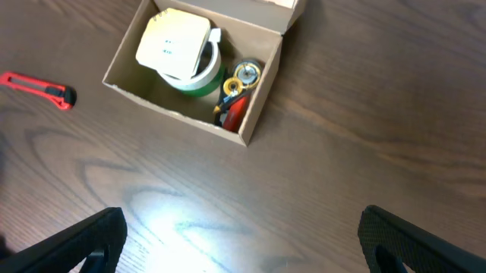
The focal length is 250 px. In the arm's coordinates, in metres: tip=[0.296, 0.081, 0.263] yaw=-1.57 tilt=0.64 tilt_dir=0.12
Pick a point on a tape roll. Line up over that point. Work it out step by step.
Tape roll: pixel (201, 84)
Where the gripper would land: (257, 197)
Offset right in the image ≈ -0.075 m
Offset up in the image ≈ 0.152 m
Image right, in the arm's axes = (cos(yaw), sin(yaw)) = (cos(-1.57), sin(-1.57)) = (0.001, -1.000)
Image up, in the arm's axes = (-sin(yaw), cos(yaw)) = (1.000, 0.001)
Move = offset right × image right + offset up × image up = -0.075 × (0.001, -1.000) + 0.152 × (1.000, 0.001) = (0.152, 0.075) m
Goal = tip + move = (0.296, 0.081) + (0.152, 0.075) = (0.448, 0.156) m
Length of the move = √(0.152² + 0.075²) = 0.169 m
Lined up before the move (within 0.02 m)? 0.169 ≥ 0.02, so no
